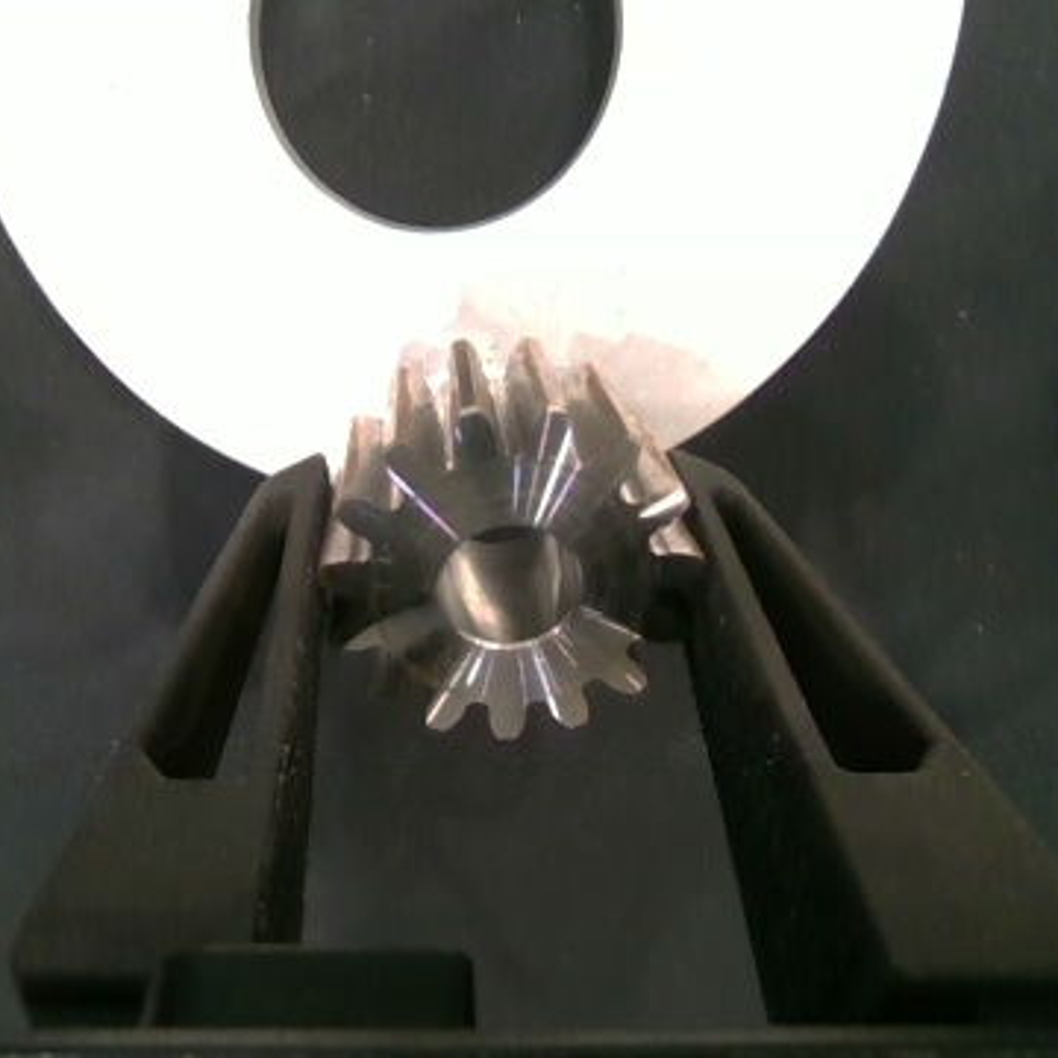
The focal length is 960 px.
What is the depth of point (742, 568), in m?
0.10
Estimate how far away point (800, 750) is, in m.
0.08
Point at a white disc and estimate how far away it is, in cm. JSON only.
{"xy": [251, 298], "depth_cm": 14.4}
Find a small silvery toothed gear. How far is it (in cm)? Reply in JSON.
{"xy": [512, 501], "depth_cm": 10.2}
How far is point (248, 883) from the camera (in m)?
0.07
